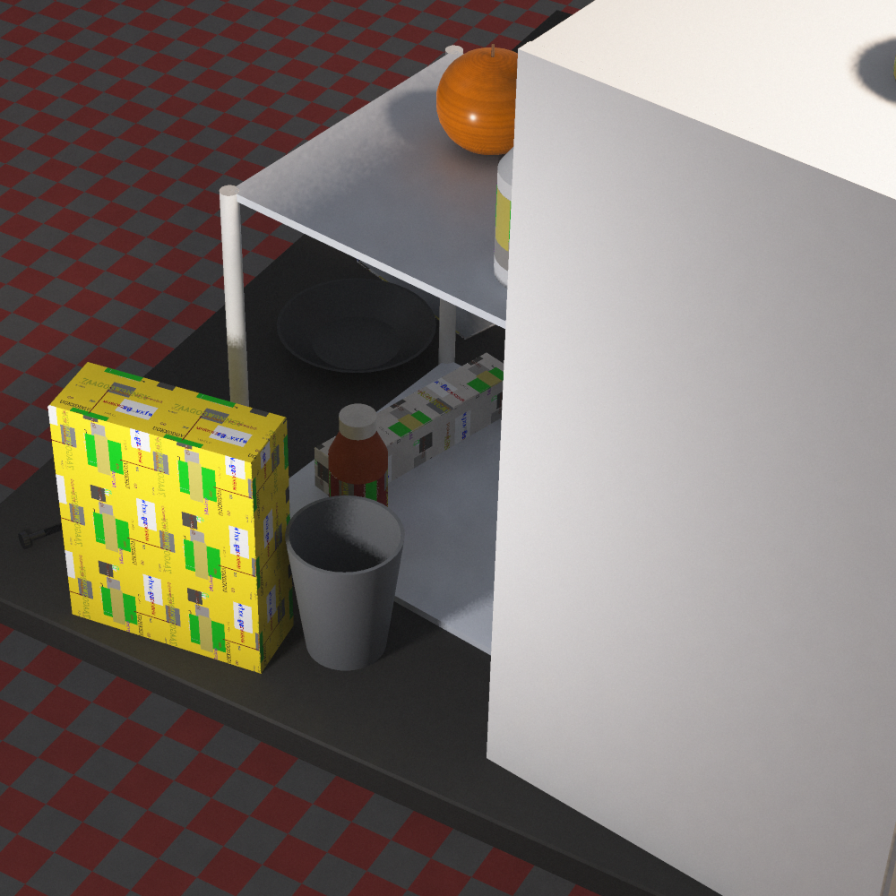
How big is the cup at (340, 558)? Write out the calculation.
True size ≈ 13.3 cm
Edges: (323, 664), (351, 496)
Size in the image = √((351 − 323)² + (664 − 496)²) = 170 px
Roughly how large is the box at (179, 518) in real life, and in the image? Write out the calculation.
True size ≈ 17.9 cm
Edges: (57, 485), (286, 548)
Size in the image = √((286 − 57)² + (548 − 485)²) = 238 px
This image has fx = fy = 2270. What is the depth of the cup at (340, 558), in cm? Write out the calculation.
Distance = focal length × true size ÷ size in the image = 2270 × 13.3 ÷ 170 = 177.6 cm
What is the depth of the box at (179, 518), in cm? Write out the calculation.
Distance = focal length × true size ÷ size in the image = 2270 × 17.9 ÷ 238 = 170.7 cm
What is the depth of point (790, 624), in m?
1.412
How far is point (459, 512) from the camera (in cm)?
189.6
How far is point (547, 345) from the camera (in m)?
1.422
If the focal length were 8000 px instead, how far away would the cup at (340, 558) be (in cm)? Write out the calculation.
Distance = focal length × true size ÷ size in the image = 8000 × 13.3 ÷ 170 = 625.9 cm
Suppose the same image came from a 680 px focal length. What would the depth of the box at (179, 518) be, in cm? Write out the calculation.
Distance = focal length × true size ÷ size in the image = 680 × 17.9 ÷ 238 = 51.1 cm
